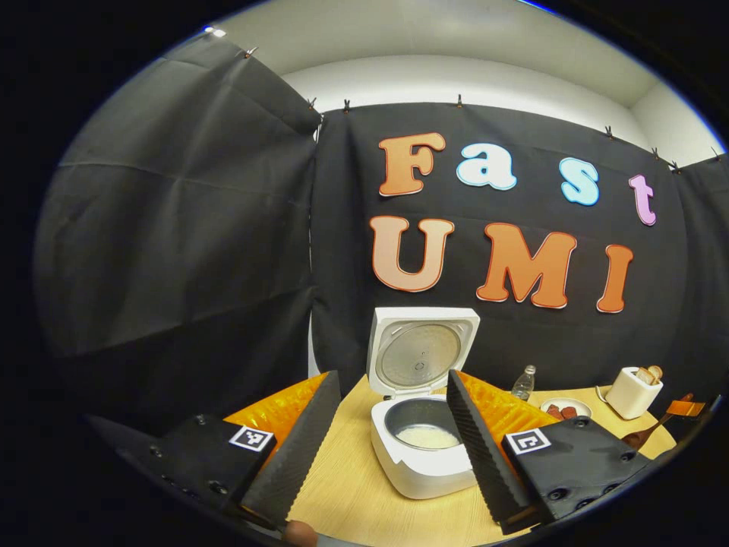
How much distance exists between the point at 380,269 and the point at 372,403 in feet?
1.737

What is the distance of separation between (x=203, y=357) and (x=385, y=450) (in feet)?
1.792

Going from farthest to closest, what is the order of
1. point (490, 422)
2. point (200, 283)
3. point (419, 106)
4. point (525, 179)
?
point (419, 106)
point (525, 179)
point (200, 283)
point (490, 422)

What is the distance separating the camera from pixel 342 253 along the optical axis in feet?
3.195

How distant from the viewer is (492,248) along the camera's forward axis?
2.331 ft

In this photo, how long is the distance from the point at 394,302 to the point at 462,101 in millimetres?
1012

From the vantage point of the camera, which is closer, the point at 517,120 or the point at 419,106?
the point at 517,120

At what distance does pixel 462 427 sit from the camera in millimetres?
93

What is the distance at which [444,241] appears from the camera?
30.65 inches

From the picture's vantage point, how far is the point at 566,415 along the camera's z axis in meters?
0.423

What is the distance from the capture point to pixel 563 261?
617mm

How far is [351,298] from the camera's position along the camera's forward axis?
99.1 centimetres

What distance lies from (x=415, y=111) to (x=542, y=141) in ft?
1.754

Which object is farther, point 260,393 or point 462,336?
point 260,393

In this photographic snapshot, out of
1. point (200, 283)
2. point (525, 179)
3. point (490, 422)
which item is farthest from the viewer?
point (525, 179)

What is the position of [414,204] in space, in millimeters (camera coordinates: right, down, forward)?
(172, -280, 820)

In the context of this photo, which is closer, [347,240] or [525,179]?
[525,179]

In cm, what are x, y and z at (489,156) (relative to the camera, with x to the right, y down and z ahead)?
(43.3, -48.8, 69.4)

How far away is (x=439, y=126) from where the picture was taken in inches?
29.78

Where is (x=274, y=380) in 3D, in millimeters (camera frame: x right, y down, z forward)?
(-365, 466, 822)

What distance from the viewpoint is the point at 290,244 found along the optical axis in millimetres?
897

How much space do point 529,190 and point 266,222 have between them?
2.998 feet

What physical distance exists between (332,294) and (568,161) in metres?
1.144
